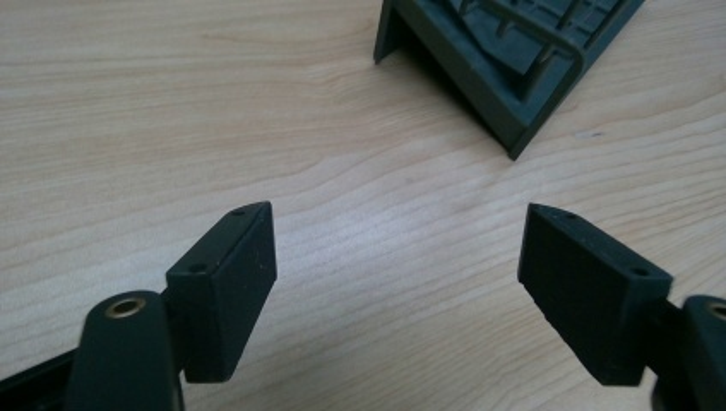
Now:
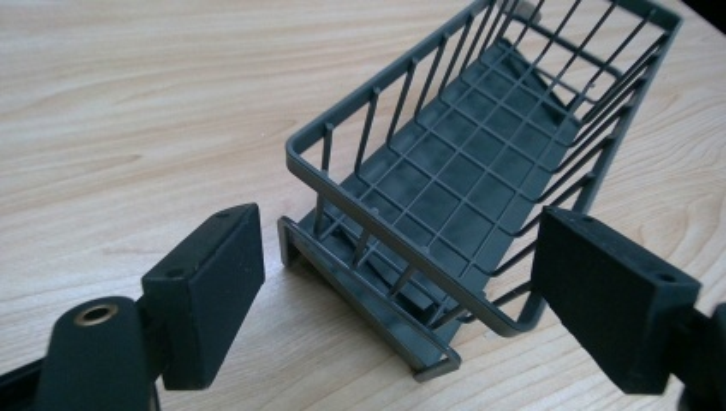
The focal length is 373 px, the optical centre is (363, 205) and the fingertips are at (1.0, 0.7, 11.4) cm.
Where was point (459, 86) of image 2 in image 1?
out of view
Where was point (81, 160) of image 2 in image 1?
out of view
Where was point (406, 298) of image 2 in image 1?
[507, 66]
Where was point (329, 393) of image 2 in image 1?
[428, 157]
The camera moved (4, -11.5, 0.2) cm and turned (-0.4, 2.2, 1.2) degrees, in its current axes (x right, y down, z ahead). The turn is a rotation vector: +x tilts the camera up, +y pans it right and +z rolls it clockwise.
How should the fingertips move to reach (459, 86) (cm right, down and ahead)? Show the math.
In image 1: out of view, so can't triangulate
Depth ≈ 28.1 cm
Right of the camera = (x − centre x) × depth / focal length = (459 − 363) × 28.1 / 373 = 7.2 cm
Down from the camera = (y − centre y) × depth / focal length = (86 − 205) × 28.1 / 373 = -9.0 cm
Offset = (right, down, depth) − fingertips = (7.2, -9.0, 28.1) − (1.0, 0.7, 11.4) = (6.2, -9.7, 16.7) cm
Between the fingers? no
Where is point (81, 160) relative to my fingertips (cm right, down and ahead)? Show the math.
In image 1: out of view, so can't triangulate
Depth ≈ 21.6 cm
Right of the camera ≈ -16.5 cm
Down from the camera ≈ -2.7 cm
Offset = (right, down, depth) − fingertips = (-16.5, -2.7, 21.6) − (1.0, 0.7, 11.4) = (-17.5, -3.4, 10.2) cm
Between the fingers? no
